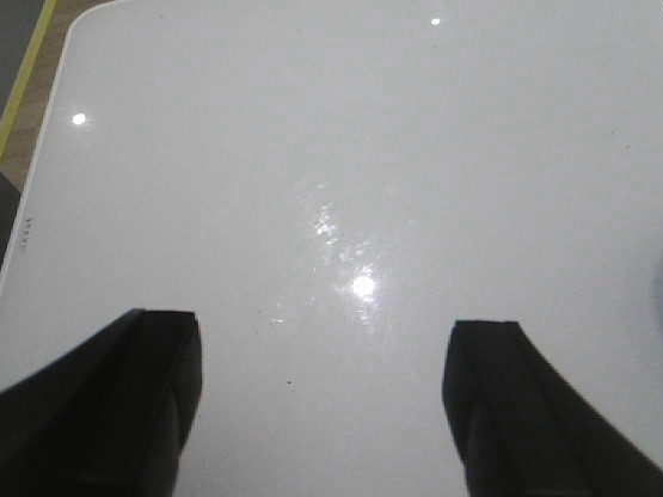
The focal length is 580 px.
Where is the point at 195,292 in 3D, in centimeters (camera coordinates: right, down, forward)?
(-12.1, 3.9, 52.2)

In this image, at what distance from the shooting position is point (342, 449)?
42.5cm

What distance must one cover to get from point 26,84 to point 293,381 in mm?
1965

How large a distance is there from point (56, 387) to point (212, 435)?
1.281 ft

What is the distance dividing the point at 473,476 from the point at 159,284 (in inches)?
18.66

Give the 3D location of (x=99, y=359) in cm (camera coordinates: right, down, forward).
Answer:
(-3.6, 1.7, 9.3)

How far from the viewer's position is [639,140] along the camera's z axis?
1.667 feet

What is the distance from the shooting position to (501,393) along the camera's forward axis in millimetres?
91

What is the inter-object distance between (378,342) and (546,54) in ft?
1.129

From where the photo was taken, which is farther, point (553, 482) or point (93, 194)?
point (93, 194)

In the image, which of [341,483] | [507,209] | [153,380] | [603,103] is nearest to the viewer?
[153,380]

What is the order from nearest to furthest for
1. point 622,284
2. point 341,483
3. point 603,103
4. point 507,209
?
point 341,483
point 622,284
point 507,209
point 603,103

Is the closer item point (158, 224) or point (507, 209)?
point (507, 209)

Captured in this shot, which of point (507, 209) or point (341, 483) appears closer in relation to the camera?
point (341, 483)

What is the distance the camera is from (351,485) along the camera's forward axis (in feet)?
1.351

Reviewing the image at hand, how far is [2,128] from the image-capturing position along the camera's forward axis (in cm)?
186.3

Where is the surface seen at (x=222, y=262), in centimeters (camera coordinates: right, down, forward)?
(-9.9, 1.2, 53.3)

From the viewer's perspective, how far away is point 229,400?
1.516ft

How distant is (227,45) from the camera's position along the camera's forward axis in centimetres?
70.0

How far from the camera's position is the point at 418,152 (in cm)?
55.3

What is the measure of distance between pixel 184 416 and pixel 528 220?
0.431 meters

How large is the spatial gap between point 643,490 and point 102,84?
0.749 metres

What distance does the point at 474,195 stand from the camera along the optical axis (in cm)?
51.4
